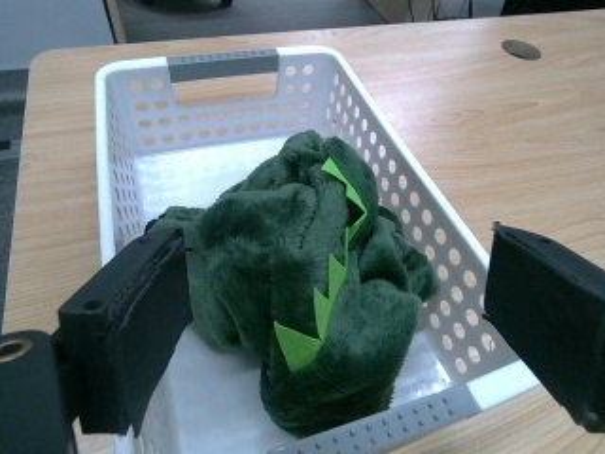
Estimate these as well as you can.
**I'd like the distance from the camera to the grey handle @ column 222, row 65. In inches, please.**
Looking through the camera, the grey handle @ column 222, row 65 is about 11.4in away.

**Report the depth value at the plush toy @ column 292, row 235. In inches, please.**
The camera sees the plush toy @ column 292, row 235 at a depth of 6.8in.

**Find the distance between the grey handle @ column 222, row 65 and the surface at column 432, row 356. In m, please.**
The distance of the grey handle @ column 222, row 65 from the surface at column 432, row 356 is about 0.238m.

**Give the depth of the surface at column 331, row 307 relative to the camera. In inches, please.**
The surface at column 331, row 307 has a depth from the camera of 6.7in.

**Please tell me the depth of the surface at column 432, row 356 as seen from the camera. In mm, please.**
The surface at column 432, row 356 lies at roughly 241mm from the camera.

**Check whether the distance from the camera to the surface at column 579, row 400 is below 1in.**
no

